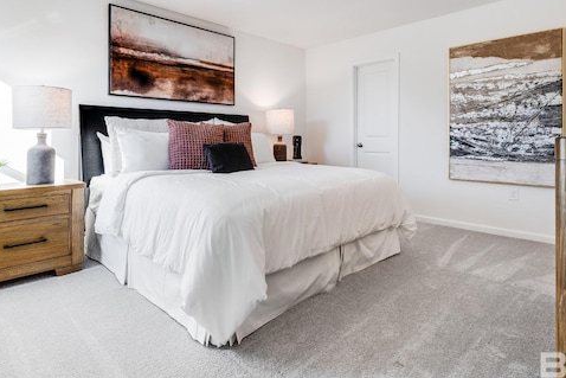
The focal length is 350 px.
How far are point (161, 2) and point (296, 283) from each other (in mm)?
3123

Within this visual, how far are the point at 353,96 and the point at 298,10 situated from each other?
5.07 ft

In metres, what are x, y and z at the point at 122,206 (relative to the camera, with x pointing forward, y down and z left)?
(2.32, 0.12, 1.07)

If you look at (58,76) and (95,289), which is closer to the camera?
(95,289)

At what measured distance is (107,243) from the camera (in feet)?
8.94

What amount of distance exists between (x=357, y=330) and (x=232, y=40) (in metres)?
3.66

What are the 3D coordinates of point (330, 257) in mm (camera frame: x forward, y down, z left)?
(2369, 460, -323)

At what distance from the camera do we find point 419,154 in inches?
170

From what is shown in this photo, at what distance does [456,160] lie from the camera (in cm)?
398

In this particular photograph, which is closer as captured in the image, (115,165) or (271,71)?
(115,165)

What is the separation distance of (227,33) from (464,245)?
141 inches

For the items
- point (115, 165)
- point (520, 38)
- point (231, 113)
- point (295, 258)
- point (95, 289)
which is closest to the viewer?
point (295, 258)

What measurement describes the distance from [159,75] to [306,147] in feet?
8.45

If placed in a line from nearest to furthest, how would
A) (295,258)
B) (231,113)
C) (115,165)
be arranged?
(295,258) → (115,165) → (231,113)

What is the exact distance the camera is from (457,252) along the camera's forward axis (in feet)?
10.2

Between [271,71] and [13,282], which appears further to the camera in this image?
[271,71]

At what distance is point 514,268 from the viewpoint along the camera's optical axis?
276cm

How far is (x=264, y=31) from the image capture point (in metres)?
4.46

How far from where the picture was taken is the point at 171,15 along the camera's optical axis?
370 centimetres

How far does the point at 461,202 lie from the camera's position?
4.01 meters

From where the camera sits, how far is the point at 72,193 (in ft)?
8.54

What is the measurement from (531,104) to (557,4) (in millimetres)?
935

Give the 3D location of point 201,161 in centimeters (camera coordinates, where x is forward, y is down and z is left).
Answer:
(291, -23, 68)
